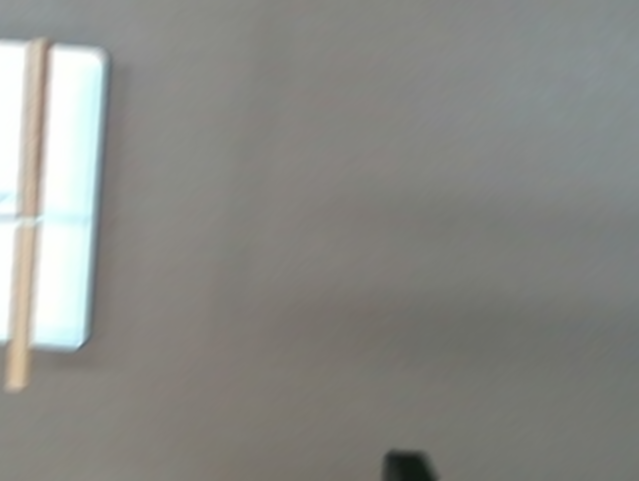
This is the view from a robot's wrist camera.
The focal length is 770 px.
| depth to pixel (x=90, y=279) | 24 in |
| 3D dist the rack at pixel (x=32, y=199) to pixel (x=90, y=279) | 5 in |
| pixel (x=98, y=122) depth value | 23 in |
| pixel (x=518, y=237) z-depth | 26 in |
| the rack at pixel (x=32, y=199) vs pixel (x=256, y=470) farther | Pixel (x=256, y=470) |
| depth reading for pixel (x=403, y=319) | 26 in |
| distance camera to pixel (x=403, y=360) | 26 in |
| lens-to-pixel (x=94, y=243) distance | 24 in |
